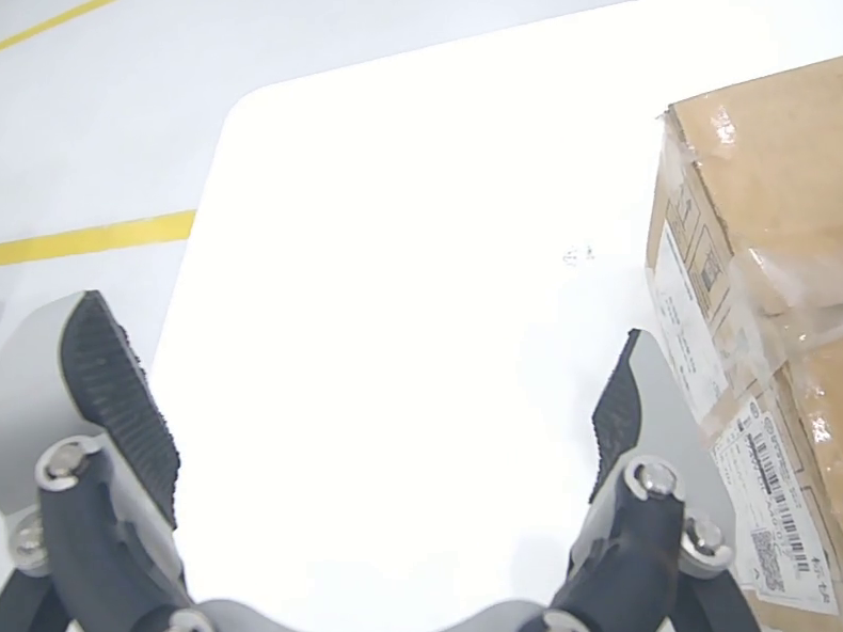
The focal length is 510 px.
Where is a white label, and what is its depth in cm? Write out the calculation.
Location: (782, 562)
Edge pixels: (731, 423), (796, 606)
Apparent size = sqrt((796 - 731)^2 + (606 - 423)^2) = 194 px
True size ≈ 8.2 cm
Depth = focal length * true size / apparent size = 510 * 8.2 / 194 = 21.6 cm
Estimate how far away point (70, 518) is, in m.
0.08
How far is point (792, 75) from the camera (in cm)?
23.0
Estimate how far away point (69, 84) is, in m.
2.11
